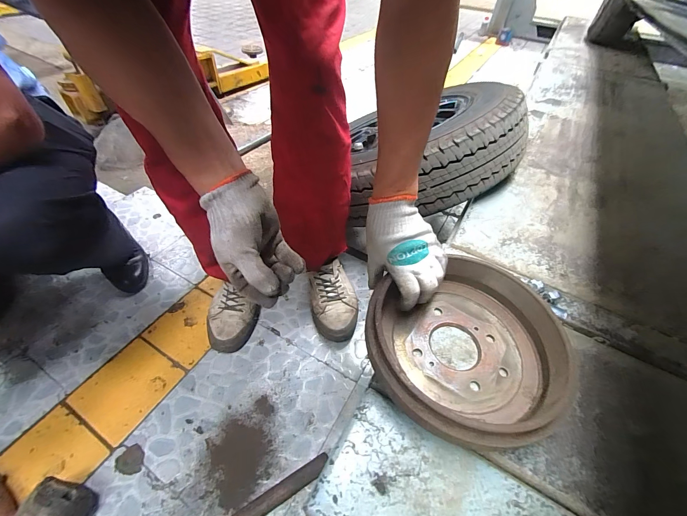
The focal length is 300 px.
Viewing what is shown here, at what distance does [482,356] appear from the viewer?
42.0cm

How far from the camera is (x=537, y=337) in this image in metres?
0.43

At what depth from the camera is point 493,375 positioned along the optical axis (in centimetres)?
40.2

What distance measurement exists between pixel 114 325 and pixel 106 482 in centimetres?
29.8

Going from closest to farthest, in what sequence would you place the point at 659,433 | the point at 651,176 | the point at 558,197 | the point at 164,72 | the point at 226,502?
the point at 164,72 < the point at 659,433 < the point at 226,502 < the point at 558,197 < the point at 651,176

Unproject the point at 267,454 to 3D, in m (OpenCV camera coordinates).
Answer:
(-0.131, 0.337, 0.511)

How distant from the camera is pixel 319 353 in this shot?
2.096 feet

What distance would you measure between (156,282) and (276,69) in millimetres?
583

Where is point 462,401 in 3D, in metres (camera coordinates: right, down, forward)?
(0.149, 0.180, 0.373)

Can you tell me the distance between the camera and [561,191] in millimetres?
707

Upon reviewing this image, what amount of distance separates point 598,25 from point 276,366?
2.44 m

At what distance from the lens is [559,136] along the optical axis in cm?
92.9

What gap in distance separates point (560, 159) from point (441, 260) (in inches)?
25.73

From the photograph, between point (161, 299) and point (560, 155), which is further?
point (560, 155)

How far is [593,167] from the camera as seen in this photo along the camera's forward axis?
79.6cm

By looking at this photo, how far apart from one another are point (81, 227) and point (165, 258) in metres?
0.37

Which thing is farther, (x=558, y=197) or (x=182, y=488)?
(x=558, y=197)

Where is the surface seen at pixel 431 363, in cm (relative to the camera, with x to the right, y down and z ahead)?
(12.1, 14.5, 40.7)

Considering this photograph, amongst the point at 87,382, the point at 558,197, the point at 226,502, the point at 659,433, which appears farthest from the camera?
the point at 558,197

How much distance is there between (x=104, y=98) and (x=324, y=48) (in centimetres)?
105.5

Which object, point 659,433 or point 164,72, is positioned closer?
point 164,72

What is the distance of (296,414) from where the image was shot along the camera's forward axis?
21.85 inches

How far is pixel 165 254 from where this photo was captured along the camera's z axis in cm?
78.7
